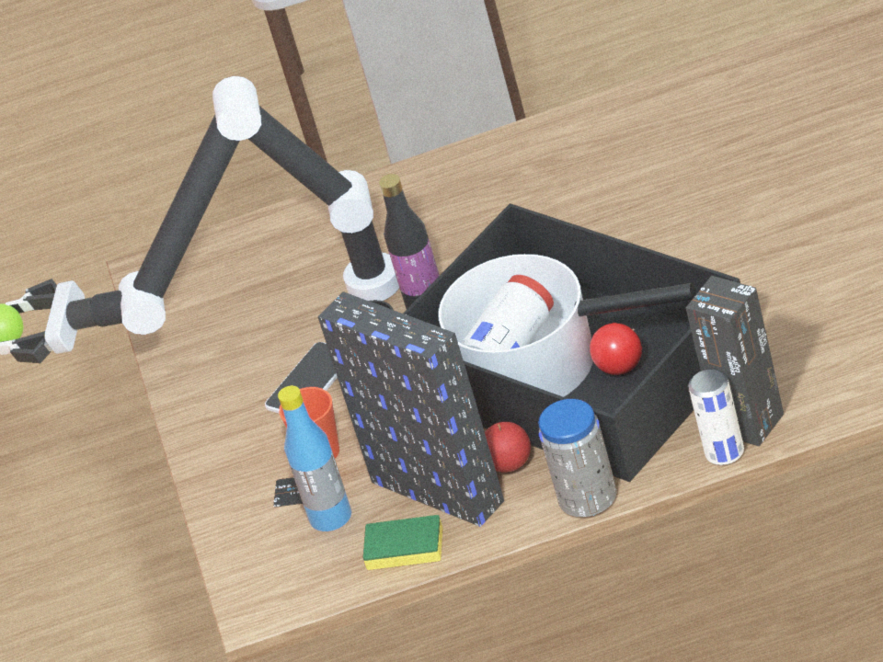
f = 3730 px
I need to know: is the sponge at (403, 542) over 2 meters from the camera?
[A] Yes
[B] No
A
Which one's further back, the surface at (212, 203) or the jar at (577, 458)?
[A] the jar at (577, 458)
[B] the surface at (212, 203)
B
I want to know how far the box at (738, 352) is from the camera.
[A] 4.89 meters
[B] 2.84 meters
A
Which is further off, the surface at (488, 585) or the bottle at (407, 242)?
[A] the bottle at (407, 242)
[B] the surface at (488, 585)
B
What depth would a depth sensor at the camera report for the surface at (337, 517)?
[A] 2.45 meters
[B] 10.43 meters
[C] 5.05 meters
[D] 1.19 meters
C
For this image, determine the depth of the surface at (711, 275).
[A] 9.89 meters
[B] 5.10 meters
B
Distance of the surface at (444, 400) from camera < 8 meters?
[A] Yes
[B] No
A
